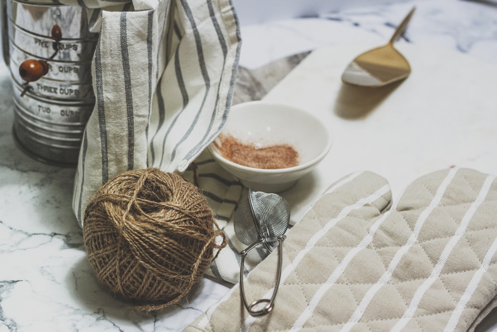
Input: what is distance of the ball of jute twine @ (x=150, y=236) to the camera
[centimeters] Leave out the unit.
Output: 51.8
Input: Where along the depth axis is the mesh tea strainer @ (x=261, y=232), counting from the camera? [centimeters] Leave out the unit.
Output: 57.5
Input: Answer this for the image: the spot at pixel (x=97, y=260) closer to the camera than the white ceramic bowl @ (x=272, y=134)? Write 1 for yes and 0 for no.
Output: 1
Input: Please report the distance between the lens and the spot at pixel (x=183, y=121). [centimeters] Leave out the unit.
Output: 63.4
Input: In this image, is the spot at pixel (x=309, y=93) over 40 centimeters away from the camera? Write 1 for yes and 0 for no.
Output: 1
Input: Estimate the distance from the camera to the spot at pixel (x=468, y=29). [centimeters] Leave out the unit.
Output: 102.1
